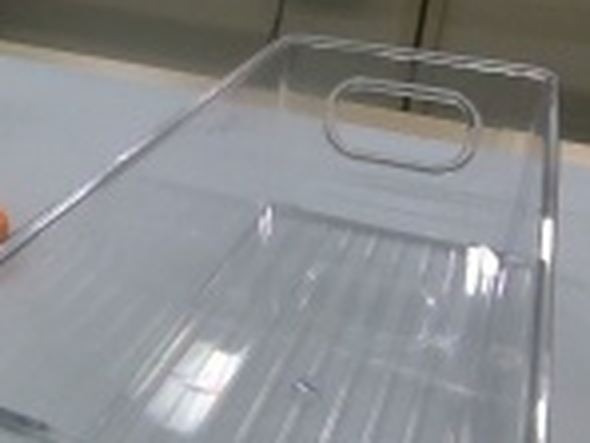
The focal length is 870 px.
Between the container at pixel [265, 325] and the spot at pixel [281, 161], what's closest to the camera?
That's the container at pixel [265, 325].
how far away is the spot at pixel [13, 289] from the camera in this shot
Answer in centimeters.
It's about 16.3 cm away.
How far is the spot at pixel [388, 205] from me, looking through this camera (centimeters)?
Approximately 37.1 cm.
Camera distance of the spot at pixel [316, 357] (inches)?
Approximately 10.9 in.
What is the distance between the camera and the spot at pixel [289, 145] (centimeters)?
The spot at pixel [289, 145] sits about 36.3 cm away.
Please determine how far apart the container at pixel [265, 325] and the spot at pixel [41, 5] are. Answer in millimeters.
Close to 1552 mm.
